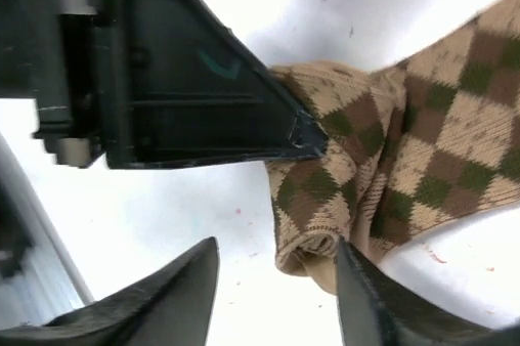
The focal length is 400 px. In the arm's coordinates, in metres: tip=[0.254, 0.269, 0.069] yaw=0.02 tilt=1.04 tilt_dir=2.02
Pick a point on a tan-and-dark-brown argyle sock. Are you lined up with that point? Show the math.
Tan-and-dark-brown argyle sock: pixel (499, 109)
Spot straight below the gripper: (297, 246)
Offset right in the picture ≈ 0.066 m
Offset up in the picture ≈ 0.055 m
Picture right, in the arm's axes = (cos(yaw), sin(yaw)) = (cos(0.02), sin(0.02)) = (1.000, 0.020)
Picture up, in the arm's axes = (-sin(yaw), cos(yaw)) = (-0.020, 1.000)
Move = offset right × picture right + offset up × picture up = 0.066 × (1.000, 0.020) + 0.055 × (-0.020, 1.000) = (0.065, 0.056) m
New position = tip + move = (0.254, 0.269) + (0.065, 0.056) = (0.319, 0.325) m
Distance to move = √(0.065² + 0.056²) = 0.086 m
Lined up (within 0.02 m)? 0.086 ≥ 0.02, so no
